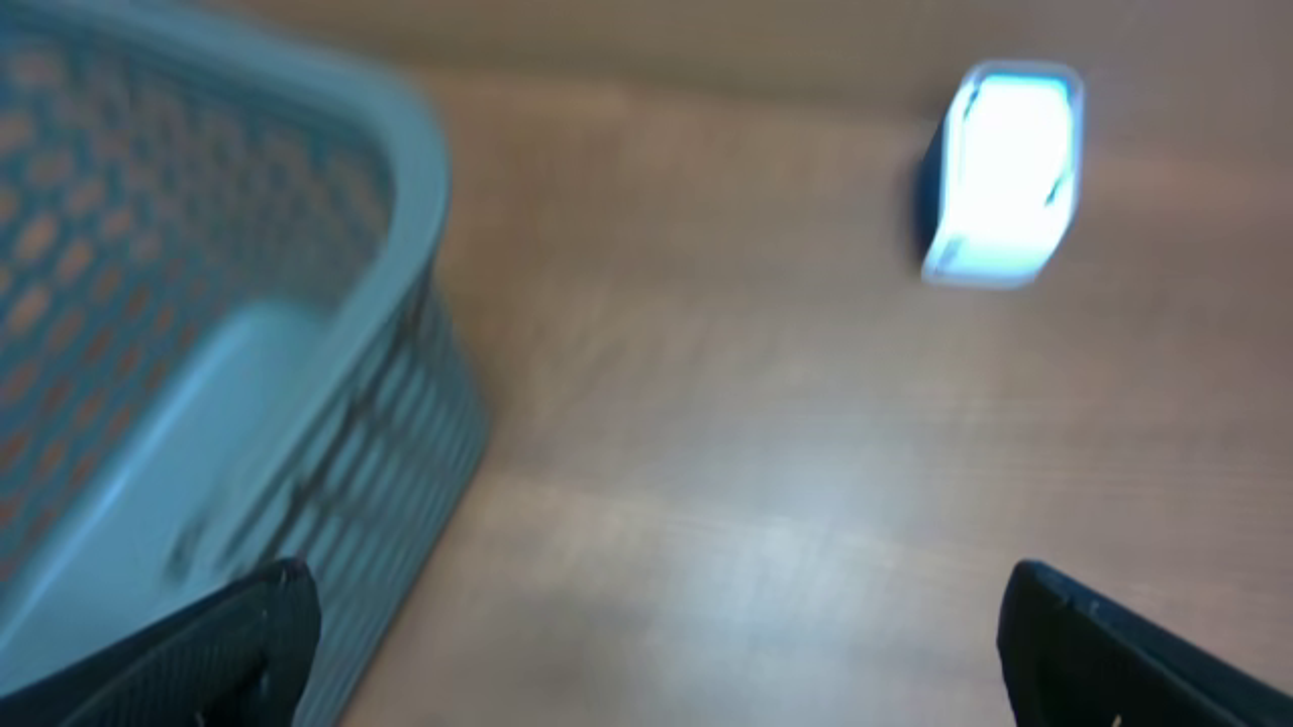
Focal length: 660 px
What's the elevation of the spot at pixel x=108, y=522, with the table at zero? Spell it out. three centimetres
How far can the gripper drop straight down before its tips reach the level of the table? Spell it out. thirty-six centimetres
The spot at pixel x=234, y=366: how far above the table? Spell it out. three centimetres
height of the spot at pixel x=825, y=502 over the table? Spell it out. zero centimetres
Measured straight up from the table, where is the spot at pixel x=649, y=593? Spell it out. zero centimetres
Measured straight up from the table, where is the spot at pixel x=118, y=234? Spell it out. fourteen centimetres
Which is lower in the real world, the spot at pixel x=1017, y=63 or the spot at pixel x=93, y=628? the spot at pixel x=93, y=628
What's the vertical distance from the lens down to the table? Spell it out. forty-six centimetres
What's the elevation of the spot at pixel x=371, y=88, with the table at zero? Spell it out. twenty-eight centimetres
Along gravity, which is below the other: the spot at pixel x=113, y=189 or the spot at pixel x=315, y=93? the spot at pixel x=113, y=189
